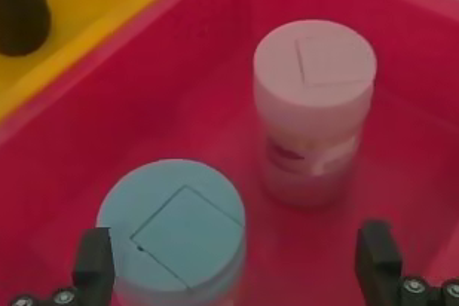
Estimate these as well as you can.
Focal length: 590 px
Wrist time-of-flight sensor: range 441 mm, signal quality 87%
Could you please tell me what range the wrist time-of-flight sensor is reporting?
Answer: 441 mm
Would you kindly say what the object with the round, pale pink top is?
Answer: A lidded jar or container
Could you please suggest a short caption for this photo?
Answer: Two lidded containers in a bin
Does the pale jar at x=314, y=112 fit in 10 centimeters of space side to side?
Answer: yes
Looking at this photo, what's the depth of the blue-lidded jar at x=173, y=235, in cm?
Answer: 19.0 centimeters
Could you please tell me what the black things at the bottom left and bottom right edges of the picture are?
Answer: The gripper's fingers
